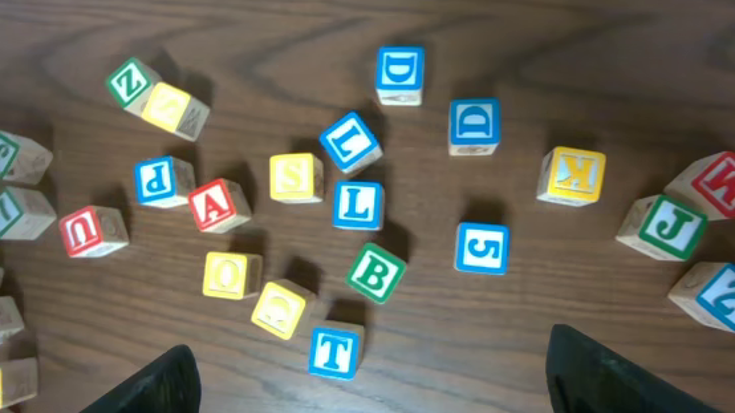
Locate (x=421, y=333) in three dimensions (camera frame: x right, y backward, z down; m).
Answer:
(0.037, -0.296, 0.088)

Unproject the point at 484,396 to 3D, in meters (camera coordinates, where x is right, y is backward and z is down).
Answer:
(0.078, -0.286, 0.127)

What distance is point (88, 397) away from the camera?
326mm

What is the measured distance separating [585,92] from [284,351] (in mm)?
278

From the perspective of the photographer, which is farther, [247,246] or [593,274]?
[247,246]

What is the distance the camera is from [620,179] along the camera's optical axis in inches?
11.36

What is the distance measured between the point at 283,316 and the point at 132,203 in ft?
0.535

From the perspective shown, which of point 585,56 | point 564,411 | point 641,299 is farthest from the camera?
point 585,56

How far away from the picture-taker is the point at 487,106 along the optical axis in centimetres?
27.7

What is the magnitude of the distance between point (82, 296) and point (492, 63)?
1.191 feet

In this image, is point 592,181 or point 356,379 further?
point 356,379

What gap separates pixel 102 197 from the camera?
0.343m

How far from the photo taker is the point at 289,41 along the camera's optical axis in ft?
1.098

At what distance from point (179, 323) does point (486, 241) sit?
0.233m

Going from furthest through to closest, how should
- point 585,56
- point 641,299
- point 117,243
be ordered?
point 117,243 → point 585,56 → point 641,299

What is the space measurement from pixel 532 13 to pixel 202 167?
269 millimetres

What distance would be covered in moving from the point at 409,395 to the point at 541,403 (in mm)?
87

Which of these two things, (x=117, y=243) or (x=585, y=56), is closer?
(x=585, y=56)

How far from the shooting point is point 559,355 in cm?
9.0

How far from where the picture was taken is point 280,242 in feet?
1.042

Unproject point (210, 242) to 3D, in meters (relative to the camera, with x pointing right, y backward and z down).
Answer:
(-0.120, -0.325, 0.027)

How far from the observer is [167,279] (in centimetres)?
32.7

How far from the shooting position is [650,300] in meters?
0.277
